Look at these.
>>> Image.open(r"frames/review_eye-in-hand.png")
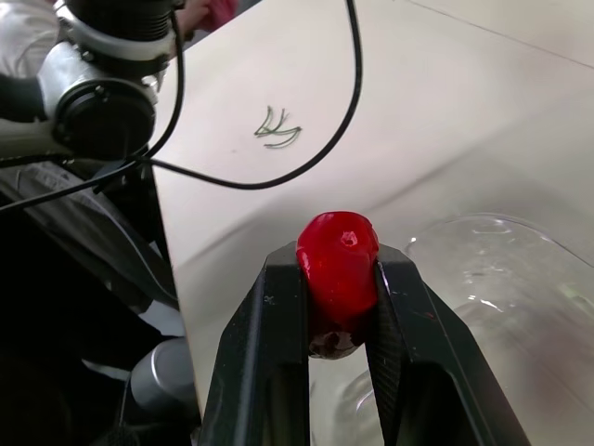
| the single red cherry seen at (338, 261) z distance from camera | 7.4 cm. |
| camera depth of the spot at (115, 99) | 22.9 cm. |
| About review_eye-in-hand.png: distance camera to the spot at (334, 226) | 7.9 cm. |
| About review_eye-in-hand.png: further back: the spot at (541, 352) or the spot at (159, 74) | The spot at (159, 74). |
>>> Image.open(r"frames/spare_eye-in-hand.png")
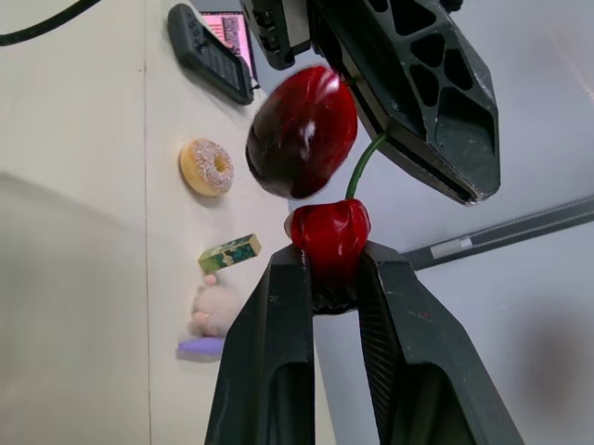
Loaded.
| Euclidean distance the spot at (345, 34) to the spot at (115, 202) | 30.1 cm. |
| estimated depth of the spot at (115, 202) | 32.9 cm. |
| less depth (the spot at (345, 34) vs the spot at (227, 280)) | The spot at (345, 34). |
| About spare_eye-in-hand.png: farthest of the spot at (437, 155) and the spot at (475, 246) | The spot at (475, 246). |
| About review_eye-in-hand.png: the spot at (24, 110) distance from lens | 22.7 cm. |
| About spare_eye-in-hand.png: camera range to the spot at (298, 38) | 11.9 cm. |
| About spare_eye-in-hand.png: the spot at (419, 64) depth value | 8.0 cm. |
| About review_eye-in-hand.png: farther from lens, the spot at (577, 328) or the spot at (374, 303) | The spot at (577, 328). |
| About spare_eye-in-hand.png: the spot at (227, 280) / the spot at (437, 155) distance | 39.7 cm. |
